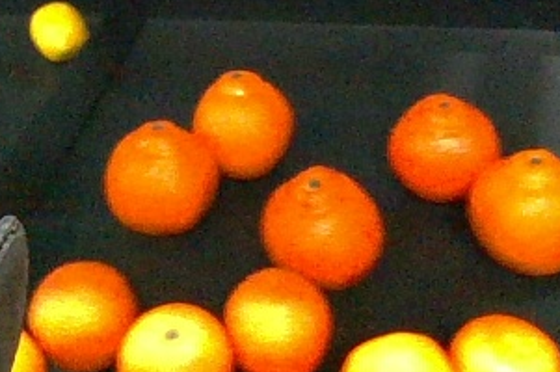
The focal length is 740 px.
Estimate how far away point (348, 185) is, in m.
0.590
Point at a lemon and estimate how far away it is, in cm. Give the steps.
Location: (58, 28)
Edges: (36, 10), (79, 53)
Apparent size = √((79 − 36)² + (53 − 10)²) = 61 px
Actual size ≈ 7.6 cm
Distance = focal length × actual size ÷ apparent size = 740 × 7.6 ÷ 61 = 92.2 cm
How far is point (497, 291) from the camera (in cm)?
57.4
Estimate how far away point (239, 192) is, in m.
0.687
